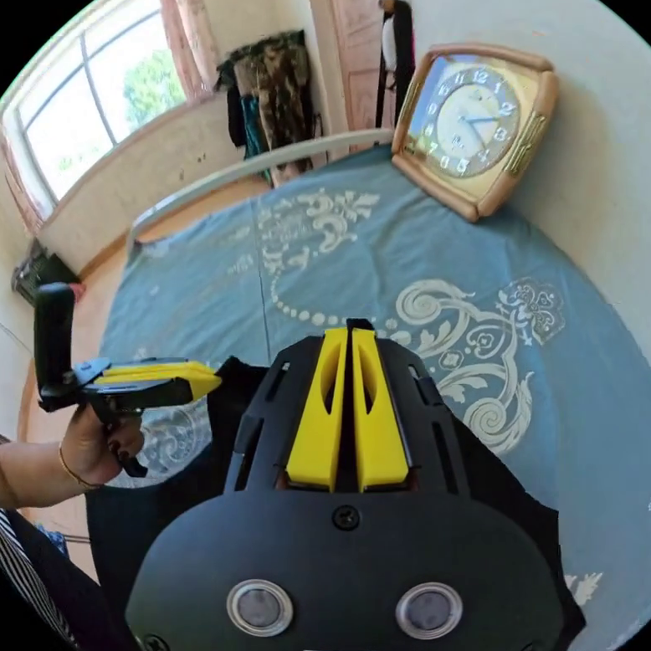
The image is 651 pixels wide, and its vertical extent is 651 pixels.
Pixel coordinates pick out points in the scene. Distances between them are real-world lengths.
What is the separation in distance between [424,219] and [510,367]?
319 mm

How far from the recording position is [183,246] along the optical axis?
55.1cm

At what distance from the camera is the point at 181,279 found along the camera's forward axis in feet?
1.540

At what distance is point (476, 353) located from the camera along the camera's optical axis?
25.1 cm

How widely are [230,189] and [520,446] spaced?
2.968 metres

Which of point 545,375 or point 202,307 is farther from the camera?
point 202,307

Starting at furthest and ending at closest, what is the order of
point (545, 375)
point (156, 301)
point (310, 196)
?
point (310, 196) → point (156, 301) → point (545, 375)

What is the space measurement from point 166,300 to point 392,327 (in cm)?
45.7

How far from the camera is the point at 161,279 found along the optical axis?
49.2 cm

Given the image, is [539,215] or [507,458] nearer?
[507,458]

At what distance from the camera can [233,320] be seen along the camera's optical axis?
0.367m

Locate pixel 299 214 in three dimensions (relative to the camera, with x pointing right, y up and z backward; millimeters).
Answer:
(-61, 250, -498)

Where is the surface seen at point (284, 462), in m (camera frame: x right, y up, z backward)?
(-0.012, -0.039, -0.060)

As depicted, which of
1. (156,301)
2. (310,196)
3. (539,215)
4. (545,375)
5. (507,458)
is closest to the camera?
(507,458)

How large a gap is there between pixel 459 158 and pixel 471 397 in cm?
48.7

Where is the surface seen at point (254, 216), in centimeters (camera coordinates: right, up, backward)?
(-17.9, 27.1, -54.0)

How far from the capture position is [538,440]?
173 millimetres

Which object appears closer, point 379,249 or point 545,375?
point 545,375

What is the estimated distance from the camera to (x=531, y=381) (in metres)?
0.211

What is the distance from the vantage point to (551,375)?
0.671 ft

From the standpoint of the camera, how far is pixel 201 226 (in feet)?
1.935

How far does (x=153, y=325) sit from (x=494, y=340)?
59.7 centimetres

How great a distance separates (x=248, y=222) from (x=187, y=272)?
7.25 inches
